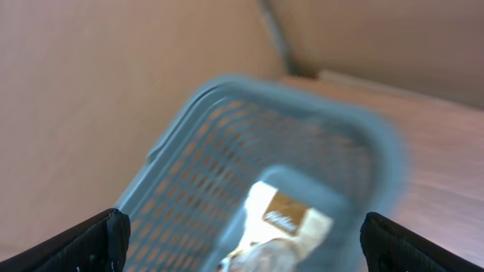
Question: What distance is the grey plastic lattice basket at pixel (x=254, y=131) from the camera at in meters? Answer in JSON.
Answer: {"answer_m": 0.434}

Question: Relative to the hand, does the grey plastic lattice basket fall on the left or right? Answer in JSON.
Answer: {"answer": "right"}

